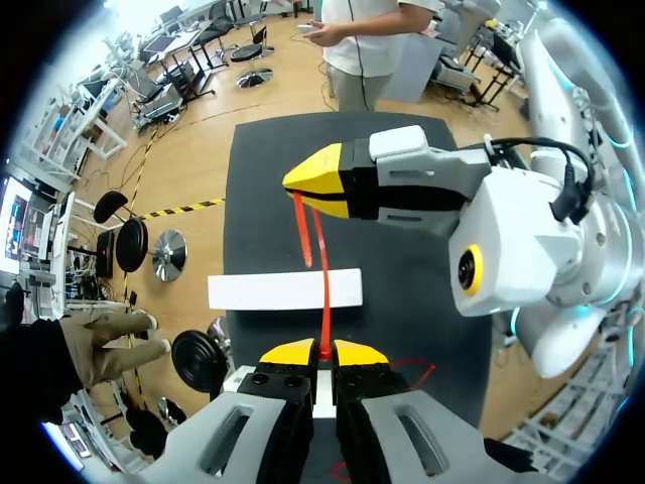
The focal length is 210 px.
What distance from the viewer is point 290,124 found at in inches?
21.06

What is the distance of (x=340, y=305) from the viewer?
34.7cm

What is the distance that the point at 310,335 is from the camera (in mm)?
441

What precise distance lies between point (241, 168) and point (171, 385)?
1.730 metres

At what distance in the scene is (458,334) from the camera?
0.439 m

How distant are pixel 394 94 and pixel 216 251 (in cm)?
185.7

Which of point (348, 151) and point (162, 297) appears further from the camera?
point (162, 297)

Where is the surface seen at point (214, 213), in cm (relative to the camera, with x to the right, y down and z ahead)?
(-77.3, -24.4, 130.0)

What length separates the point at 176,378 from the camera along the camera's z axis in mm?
1094

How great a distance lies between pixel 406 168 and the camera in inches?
4.04

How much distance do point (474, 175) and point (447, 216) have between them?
4.4 centimetres

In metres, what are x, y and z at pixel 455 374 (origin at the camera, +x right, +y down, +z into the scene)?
(0.338, 0.333, 0.419)

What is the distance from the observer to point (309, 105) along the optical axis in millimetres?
1451

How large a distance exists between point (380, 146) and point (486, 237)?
7.3cm

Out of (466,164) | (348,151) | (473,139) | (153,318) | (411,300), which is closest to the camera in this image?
(466,164)

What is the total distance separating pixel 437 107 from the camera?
4.931ft

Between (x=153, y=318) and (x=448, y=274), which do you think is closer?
(x=448, y=274)

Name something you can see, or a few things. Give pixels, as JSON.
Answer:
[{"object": "red tape", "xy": [323, 257]}]
